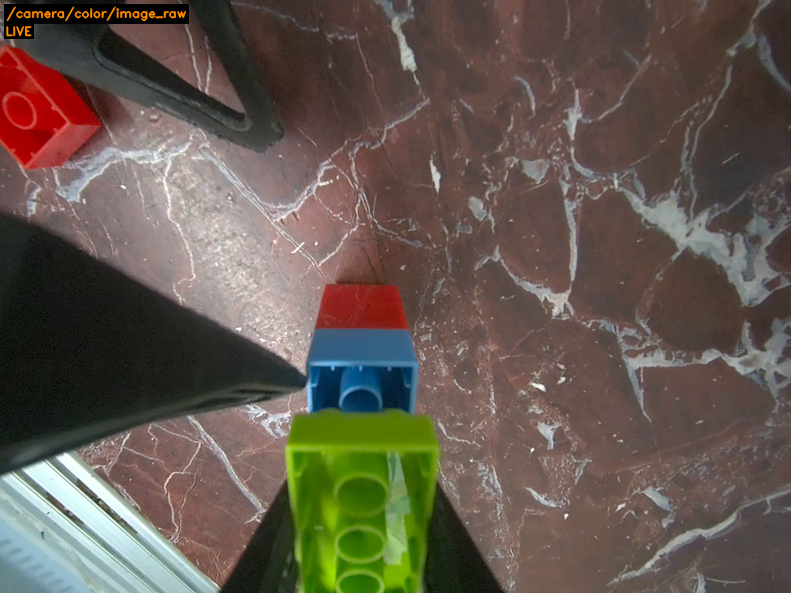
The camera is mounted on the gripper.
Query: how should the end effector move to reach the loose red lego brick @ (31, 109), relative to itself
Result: Left by 5.5 in, up by 3.6 in, forward by 3.9 in.
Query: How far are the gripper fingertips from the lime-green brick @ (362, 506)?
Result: 0.7 in.
